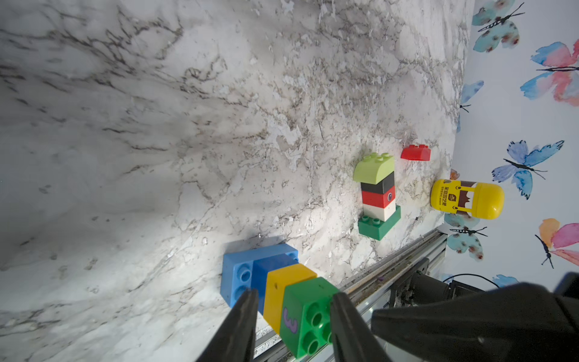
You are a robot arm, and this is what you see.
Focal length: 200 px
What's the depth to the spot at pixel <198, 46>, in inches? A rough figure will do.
5

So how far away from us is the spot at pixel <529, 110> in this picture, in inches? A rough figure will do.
20

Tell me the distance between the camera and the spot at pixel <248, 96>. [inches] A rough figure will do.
6

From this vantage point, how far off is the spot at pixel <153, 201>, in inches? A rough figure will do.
5

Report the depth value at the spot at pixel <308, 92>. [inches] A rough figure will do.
8

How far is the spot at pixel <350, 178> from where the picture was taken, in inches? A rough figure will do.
10

